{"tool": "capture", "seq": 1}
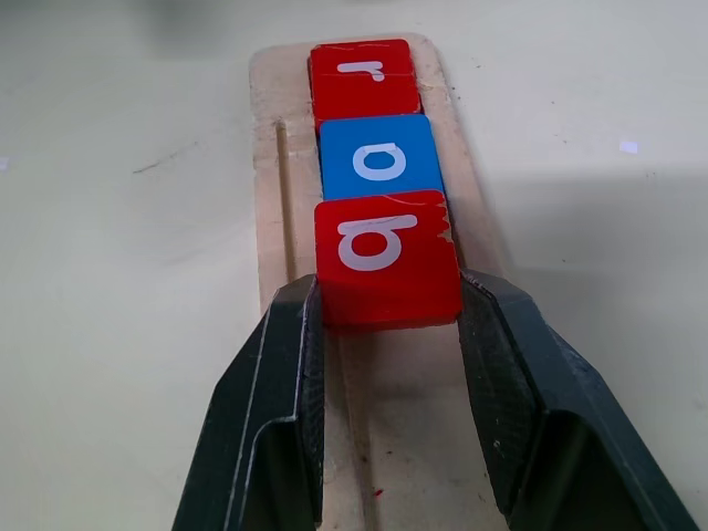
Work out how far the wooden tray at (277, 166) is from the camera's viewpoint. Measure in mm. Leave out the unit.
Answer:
129
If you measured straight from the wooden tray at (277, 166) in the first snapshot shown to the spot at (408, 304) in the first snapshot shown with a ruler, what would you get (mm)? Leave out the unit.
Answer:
62
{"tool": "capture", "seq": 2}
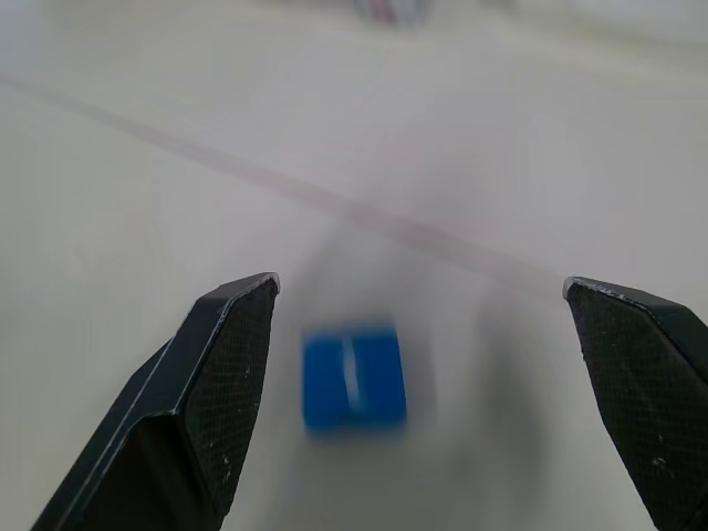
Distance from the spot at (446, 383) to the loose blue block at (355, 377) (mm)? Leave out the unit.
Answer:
30
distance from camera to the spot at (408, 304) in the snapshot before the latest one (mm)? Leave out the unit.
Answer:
92
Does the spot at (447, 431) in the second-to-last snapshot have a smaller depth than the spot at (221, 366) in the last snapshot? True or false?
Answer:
false
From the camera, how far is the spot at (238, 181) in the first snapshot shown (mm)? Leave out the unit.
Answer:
128
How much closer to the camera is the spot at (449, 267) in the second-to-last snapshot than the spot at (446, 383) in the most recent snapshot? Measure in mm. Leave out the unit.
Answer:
33
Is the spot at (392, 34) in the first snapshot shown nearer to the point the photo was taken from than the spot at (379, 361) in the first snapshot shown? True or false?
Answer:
false
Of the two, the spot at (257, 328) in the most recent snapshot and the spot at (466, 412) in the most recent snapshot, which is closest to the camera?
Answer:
spot at (257, 328) in the most recent snapshot
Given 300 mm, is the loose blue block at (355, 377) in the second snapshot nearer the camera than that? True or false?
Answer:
true
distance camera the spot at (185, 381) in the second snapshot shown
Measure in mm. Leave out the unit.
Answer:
60
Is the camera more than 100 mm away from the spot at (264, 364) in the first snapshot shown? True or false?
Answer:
false
